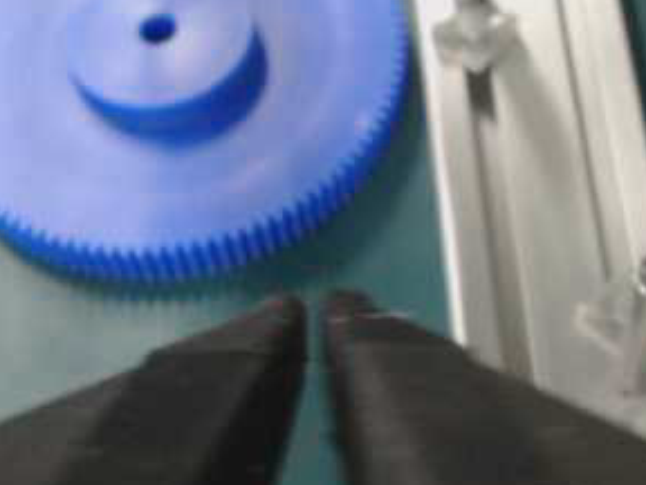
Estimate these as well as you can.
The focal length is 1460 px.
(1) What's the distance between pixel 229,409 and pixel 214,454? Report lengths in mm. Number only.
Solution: 10
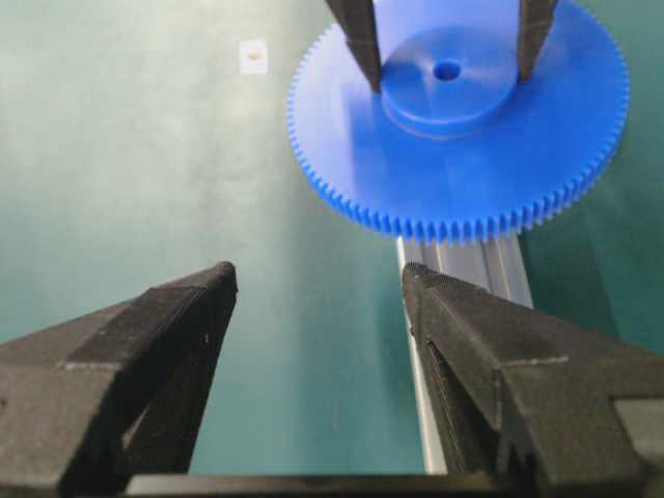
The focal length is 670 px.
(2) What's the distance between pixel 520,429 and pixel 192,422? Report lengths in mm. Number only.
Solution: 62
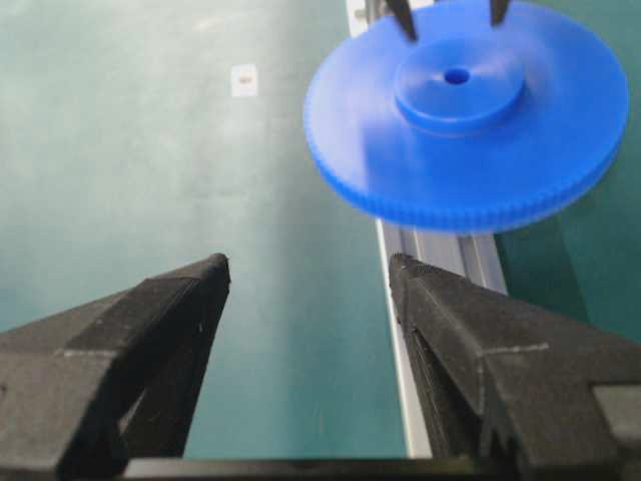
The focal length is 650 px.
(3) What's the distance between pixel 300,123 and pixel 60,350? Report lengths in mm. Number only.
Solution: 355
